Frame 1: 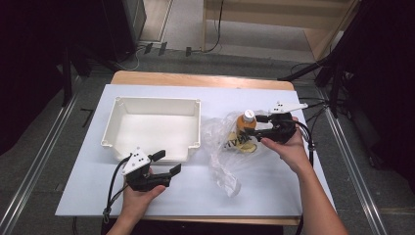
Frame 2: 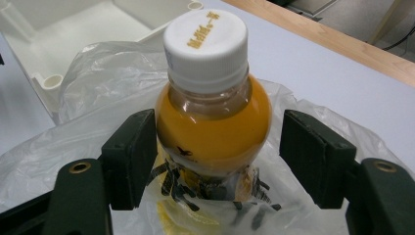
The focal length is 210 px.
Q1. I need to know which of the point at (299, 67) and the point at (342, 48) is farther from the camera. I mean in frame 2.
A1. The point at (342, 48).

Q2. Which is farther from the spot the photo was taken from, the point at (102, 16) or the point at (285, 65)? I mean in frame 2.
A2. The point at (102, 16).

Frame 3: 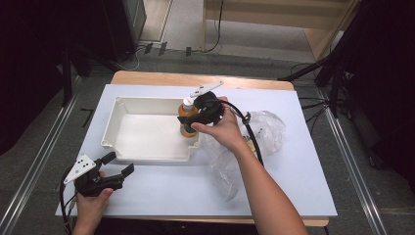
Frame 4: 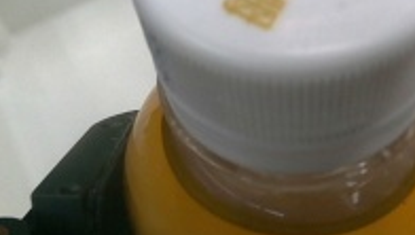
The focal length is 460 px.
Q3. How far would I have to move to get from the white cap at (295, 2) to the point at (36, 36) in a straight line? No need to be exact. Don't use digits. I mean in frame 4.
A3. Three hundred eight millimetres.

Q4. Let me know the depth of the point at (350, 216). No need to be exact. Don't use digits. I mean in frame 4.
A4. Sixty-four millimetres.

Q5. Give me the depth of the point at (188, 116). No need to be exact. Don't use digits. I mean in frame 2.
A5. Eighty-one millimetres.

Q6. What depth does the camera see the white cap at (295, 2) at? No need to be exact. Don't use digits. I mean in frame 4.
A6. Forty-seven millimetres.

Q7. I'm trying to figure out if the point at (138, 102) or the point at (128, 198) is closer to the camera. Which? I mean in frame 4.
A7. The point at (128, 198).

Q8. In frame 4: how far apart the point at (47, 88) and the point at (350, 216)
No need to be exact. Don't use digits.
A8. Two hundred seventy millimetres.

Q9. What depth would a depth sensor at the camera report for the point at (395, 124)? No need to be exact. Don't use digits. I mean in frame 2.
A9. Two hundred thirty-two millimetres.

